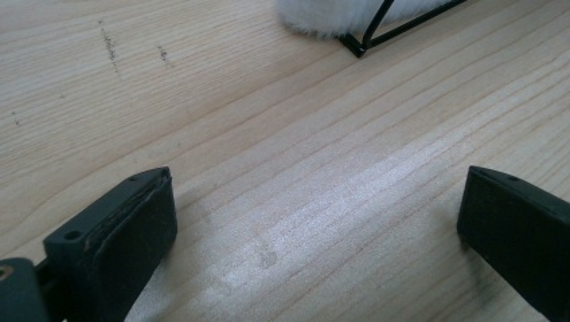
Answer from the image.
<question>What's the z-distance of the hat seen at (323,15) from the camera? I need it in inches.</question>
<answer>4.9 inches</answer>
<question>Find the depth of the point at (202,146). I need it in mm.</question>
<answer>113 millimeters</answer>
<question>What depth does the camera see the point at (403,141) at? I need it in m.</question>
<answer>0.113 meters</answer>
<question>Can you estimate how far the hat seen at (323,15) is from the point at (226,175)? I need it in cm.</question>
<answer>8.0 centimeters</answer>
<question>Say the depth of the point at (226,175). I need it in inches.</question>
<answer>4.3 inches</answer>
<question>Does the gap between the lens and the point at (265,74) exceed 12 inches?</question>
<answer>No</answer>
